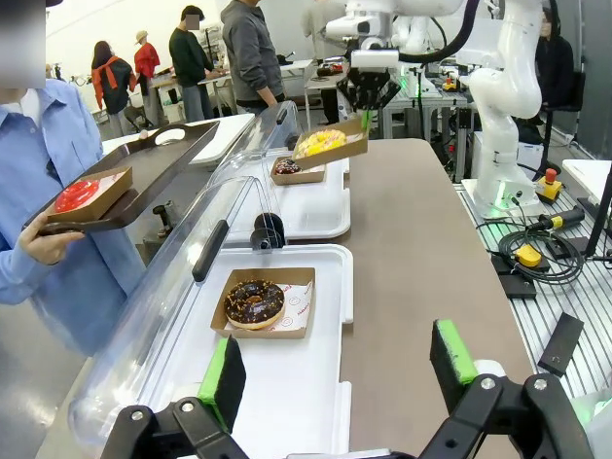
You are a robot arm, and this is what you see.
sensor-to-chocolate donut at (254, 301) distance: 52.1 centimeters.
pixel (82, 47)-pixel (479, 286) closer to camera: Pixel (479, 286).
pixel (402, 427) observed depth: 35.6 centimeters.
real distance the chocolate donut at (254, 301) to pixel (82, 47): 592.2 centimeters.
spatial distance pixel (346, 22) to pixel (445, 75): 240.0 centimeters.
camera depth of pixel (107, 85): 350.9 centimeters.
